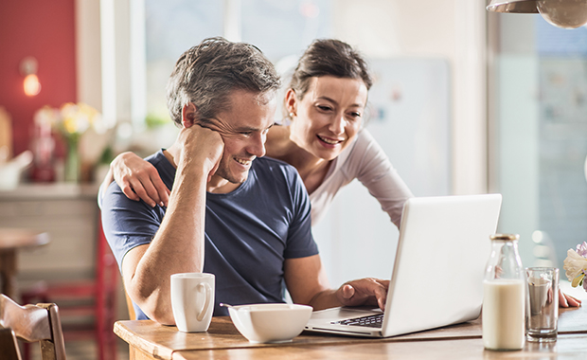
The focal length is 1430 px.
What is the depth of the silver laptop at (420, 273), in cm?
265.5
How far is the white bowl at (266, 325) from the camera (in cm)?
256.2
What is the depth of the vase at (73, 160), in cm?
848.7
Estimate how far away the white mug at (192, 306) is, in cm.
265.4
